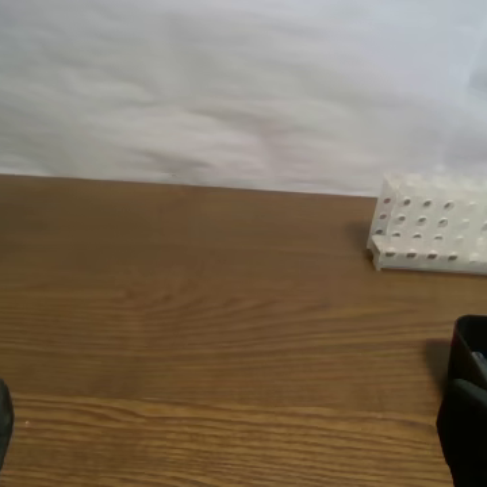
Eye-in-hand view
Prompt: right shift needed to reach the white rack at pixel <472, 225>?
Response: yes

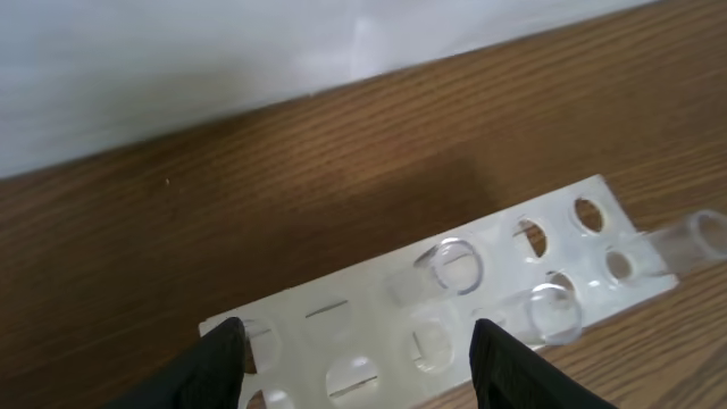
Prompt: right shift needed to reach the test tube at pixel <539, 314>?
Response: yes

